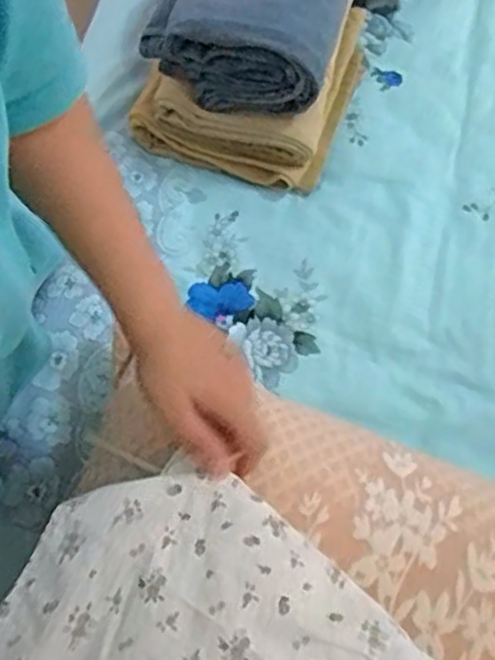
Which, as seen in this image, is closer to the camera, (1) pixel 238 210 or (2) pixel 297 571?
(2) pixel 297 571

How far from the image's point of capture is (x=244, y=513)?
46.5cm

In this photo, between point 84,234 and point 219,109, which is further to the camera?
point 219,109

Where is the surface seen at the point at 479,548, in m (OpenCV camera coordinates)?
(0.165, 0.153, 0.533)

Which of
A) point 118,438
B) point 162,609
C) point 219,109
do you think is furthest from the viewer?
point 219,109

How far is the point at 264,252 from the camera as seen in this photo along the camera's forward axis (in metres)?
0.775

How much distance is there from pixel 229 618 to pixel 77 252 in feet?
0.778

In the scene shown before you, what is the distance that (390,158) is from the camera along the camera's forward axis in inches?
32.61

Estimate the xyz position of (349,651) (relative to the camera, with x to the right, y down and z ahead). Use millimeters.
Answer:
(56, 175, 421)

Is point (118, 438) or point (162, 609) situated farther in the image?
point (118, 438)

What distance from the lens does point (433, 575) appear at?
0.519 m

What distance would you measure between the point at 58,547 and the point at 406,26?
0.759m

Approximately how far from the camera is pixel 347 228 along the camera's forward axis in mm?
796

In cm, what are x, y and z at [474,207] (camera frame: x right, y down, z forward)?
(27.0, -14.8, 82.6)

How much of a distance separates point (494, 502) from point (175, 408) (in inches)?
10.56

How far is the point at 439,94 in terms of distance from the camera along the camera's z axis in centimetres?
85.8

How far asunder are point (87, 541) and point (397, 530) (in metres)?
0.219

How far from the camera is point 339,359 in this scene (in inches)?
30.07

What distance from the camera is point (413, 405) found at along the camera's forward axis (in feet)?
2.501

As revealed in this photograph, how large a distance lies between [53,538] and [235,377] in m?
0.150

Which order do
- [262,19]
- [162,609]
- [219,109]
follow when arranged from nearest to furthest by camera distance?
[162,609] → [262,19] → [219,109]

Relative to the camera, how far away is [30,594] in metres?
0.447

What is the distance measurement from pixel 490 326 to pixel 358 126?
283mm
